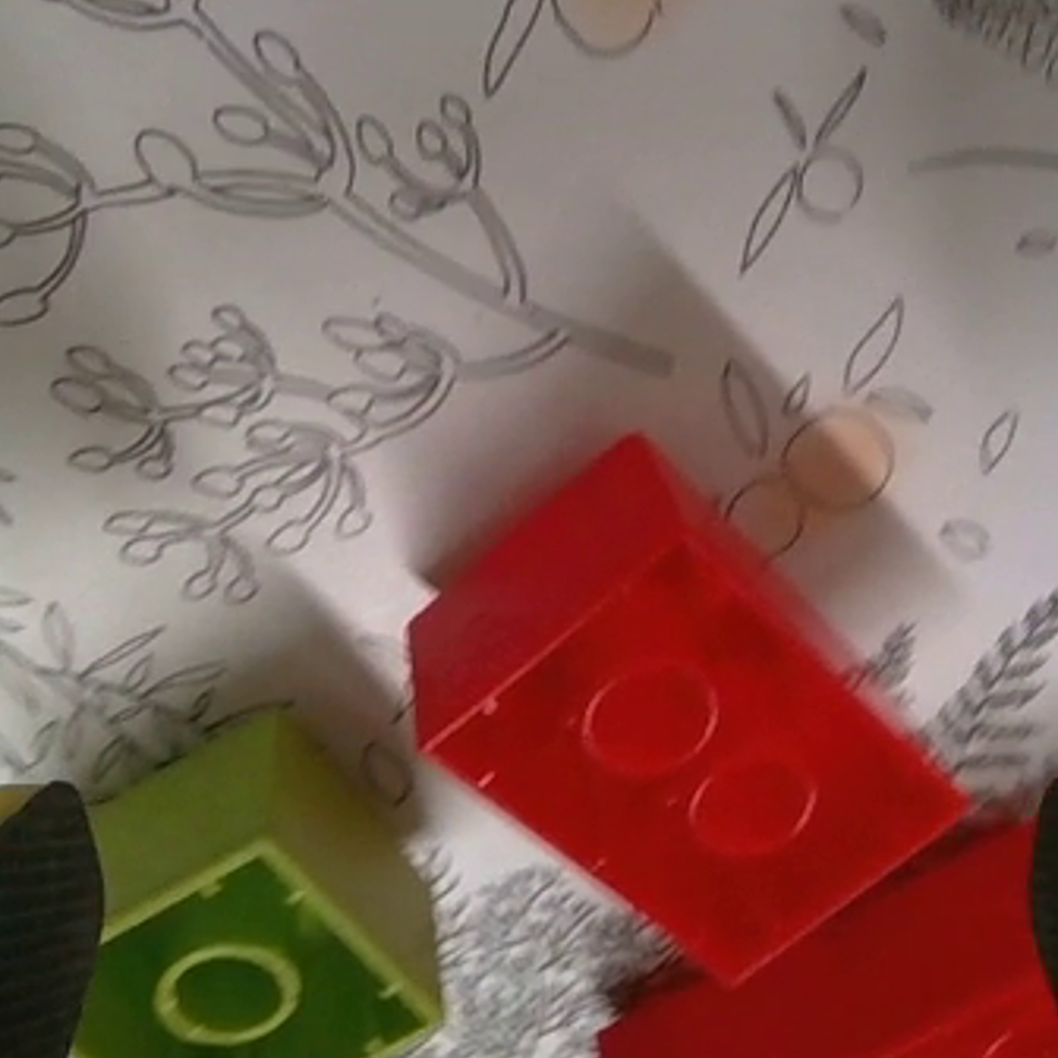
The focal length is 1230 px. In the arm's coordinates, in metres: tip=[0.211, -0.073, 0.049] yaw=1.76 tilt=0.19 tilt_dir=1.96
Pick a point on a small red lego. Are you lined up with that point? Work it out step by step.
Small red lego: pixel (625, 678)
Where the gripper would land: (525, 702)
Error right in the image ~ 0.009 m
Error up in the image ~ 0.001 m
Image right, in the arm's axes = (cos(yaw), sin(yaw)) = (cos(1.76), sin(1.76)) = (-0.188, 0.982)
Image up, in the arm's axes = (-sin(yaw), cos(yaw)) = (-0.982, -0.188)
Move = error right * image right + error up * image up = 0.009 * (-0.188, 0.982) + 0.001 * (-0.982, -0.188) = (-0.003, 0.009) m
New position = tip + move = (0.211, -0.073) + (-0.003, 0.009) = (0.208, -0.064) m
Length of the move = sqrt((-0.003)**2 + 0.009**2) = 0.009 m
Lined up (within 0.02 m)? 0.009 < 0.02, so yes
